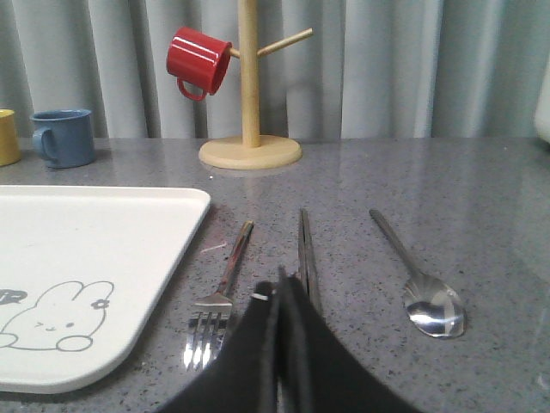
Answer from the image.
How far do the arm's fingertips sit from the spoon? Answer: 7.5 inches
How far away along the pointing direction is the fork at 207,327 from the gripper fingertips? Answer: 4.6 inches
Does the ray from the fingers go within 2 inches of the fork at 207,327? Write 1 for yes and 0 for no. Answer: 0
sideways offset the white plate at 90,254 vs gripper Answer: left: 6.0 inches
